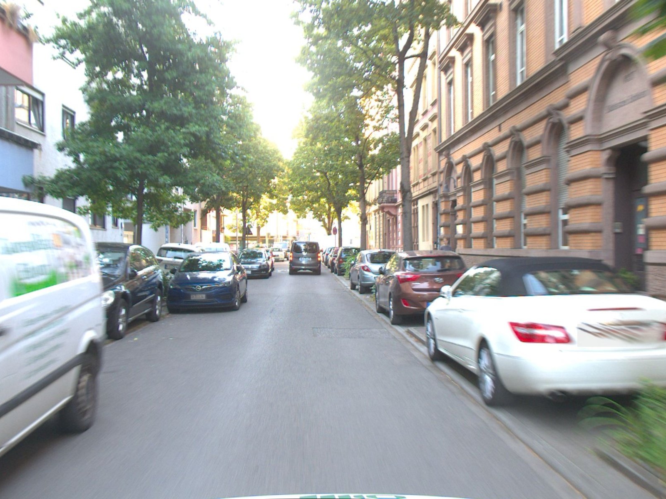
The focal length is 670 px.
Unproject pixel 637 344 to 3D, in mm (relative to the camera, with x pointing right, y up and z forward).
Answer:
(2371, -703, 5296)

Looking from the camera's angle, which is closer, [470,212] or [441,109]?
[470,212]

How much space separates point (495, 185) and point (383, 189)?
3156 centimetres

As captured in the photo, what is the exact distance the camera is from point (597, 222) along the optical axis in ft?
49.3

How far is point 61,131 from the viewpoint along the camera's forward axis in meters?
22.8

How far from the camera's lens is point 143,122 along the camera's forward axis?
17.7 metres

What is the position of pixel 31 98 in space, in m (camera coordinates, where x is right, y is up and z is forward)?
(-9.32, 4.44, 20.52)

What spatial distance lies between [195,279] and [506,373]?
11405 millimetres

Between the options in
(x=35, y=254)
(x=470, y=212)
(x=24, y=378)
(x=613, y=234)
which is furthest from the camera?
(x=470, y=212)

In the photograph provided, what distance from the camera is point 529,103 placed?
1982cm

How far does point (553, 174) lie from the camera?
1852 cm

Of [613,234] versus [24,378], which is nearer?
[24,378]

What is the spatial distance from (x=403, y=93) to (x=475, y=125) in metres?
6.44

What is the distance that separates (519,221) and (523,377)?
1640cm

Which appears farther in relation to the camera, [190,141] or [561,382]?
[190,141]

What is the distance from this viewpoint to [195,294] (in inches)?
639

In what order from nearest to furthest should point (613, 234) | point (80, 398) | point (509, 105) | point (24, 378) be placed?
point (24, 378) → point (80, 398) → point (613, 234) → point (509, 105)

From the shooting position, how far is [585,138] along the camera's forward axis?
1532 centimetres

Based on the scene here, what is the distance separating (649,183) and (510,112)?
9570mm

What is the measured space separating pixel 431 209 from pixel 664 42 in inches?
1231

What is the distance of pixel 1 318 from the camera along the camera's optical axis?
4.02 meters

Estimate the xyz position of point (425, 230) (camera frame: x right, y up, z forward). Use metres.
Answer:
(5.10, 1.03, 37.31)

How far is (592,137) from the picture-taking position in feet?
49.6
